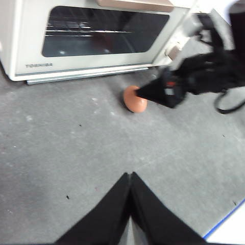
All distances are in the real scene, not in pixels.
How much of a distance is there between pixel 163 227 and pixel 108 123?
1.174 feet

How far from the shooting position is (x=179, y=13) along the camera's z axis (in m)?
0.42

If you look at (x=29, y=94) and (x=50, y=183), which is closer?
(x=50, y=183)

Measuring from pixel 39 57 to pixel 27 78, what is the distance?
45mm

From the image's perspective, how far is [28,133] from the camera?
0.35m

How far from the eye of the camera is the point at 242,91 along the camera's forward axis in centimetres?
70.9

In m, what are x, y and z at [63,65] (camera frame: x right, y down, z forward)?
(-0.098, -0.094, 0.388)

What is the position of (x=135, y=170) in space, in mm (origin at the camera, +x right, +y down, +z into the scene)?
(21, 82, 393)

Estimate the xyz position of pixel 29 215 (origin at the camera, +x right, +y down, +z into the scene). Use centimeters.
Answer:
(-11.6, 11.6, 29.4)

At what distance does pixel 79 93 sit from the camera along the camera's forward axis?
437mm

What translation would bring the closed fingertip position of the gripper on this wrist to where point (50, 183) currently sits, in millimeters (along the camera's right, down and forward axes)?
(-104, 56, 203)

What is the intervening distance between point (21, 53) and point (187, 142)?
345 mm

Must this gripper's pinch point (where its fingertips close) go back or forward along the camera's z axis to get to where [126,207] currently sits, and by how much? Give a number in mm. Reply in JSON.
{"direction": "back", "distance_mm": 23}

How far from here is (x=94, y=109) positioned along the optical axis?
1.408 feet

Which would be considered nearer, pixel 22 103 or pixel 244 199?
pixel 22 103

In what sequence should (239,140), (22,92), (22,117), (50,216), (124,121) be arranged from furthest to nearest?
(239,140) → (124,121) → (22,92) → (22,117) → (50,216)

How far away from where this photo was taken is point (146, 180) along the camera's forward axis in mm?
392

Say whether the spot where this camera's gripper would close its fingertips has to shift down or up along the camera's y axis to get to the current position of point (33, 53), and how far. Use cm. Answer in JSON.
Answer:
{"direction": "up", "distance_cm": 12.8}

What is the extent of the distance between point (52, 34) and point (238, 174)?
1.476 ft

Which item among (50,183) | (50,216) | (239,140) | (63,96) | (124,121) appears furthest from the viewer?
(239,140)

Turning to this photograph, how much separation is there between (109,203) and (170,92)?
33.0 cm

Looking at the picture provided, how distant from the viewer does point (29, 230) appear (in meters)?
0.29

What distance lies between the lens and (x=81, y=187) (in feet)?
1.12

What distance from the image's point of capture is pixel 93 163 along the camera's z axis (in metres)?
0.37

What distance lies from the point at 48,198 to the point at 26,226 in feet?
0.13

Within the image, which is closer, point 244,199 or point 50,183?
point 50,183

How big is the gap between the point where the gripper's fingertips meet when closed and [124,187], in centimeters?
2.2
